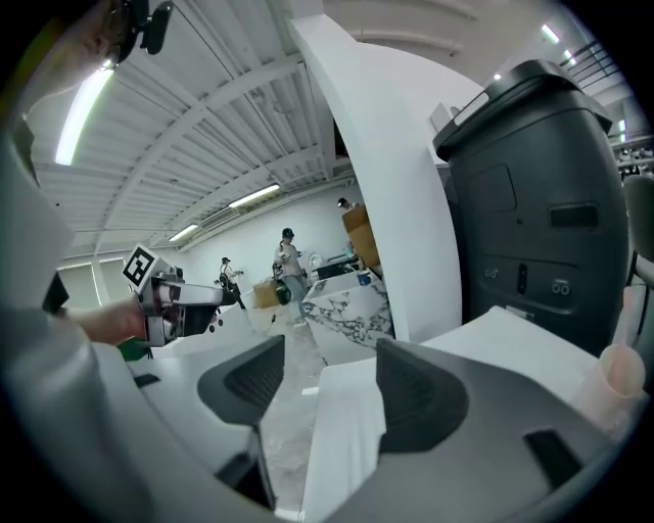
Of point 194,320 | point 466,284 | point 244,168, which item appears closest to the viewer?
point 194,320

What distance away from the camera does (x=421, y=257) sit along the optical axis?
1.531 feet

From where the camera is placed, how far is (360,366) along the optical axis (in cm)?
30.2

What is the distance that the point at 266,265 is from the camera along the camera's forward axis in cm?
425.6

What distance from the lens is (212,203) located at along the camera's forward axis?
9.122 ft

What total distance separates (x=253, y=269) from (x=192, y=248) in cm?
253.8

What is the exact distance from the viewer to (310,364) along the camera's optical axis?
55.68 inches

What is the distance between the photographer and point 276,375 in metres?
0.083

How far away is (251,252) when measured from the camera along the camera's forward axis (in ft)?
13.841

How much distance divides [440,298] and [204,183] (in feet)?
12.364

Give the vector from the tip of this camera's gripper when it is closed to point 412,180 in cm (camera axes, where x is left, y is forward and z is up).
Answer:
(-27.9, 32.7, 32.8)

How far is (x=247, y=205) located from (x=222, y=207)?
2.309 feet

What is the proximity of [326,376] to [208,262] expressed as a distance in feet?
18.288

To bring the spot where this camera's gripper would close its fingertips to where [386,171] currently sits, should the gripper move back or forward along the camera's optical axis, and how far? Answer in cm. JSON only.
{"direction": "forward", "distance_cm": 32.9}

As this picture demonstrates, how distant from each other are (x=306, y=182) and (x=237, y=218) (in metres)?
2.208

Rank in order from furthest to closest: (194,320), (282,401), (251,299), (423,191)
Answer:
(251,299) → (282,401) → (423,191) → (194,320)

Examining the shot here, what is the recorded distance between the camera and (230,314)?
232.8 centimetres

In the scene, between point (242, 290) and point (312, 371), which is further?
point (242, 290)

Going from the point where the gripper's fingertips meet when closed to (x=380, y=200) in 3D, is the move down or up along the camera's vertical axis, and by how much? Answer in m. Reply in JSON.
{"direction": "up", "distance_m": 0.257}

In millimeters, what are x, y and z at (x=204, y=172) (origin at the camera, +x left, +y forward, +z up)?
(2174, 2012, 1605)

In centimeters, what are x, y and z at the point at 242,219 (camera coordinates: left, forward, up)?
(250.1, 400.0, 129.4)

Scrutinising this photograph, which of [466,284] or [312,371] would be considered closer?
[466,284]

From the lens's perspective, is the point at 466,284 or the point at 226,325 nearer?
the point at 466,284

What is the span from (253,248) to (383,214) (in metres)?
4.437

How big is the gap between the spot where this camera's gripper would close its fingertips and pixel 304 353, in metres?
1.819

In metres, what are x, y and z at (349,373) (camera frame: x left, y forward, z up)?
(-0.044, 0.292, -0.238)

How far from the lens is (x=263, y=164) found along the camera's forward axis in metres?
2.384
